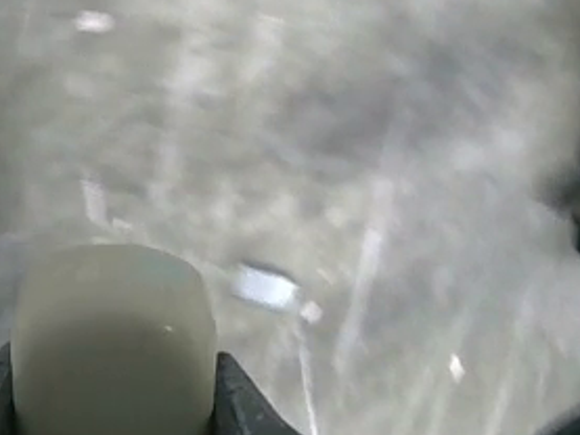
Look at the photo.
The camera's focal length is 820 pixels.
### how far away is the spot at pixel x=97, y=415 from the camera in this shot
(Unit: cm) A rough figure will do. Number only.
11

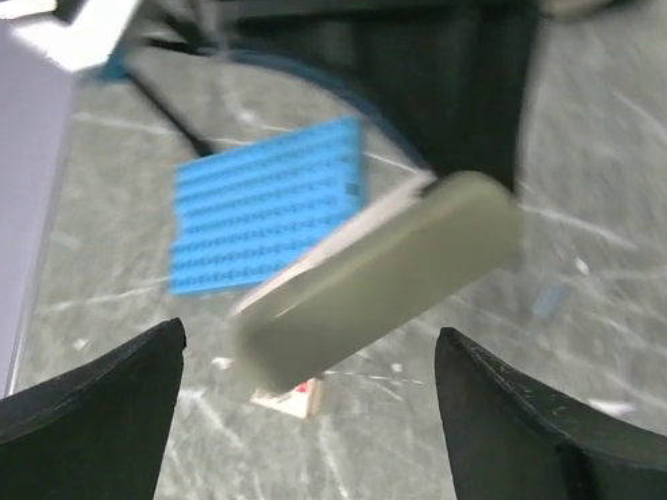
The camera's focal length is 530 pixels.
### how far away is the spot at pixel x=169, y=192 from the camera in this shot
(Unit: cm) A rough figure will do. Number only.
54

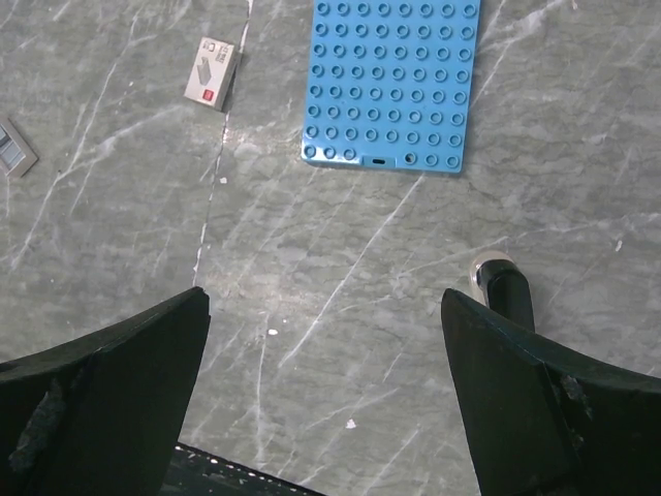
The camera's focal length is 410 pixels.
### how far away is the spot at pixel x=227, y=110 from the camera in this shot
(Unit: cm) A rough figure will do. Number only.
36

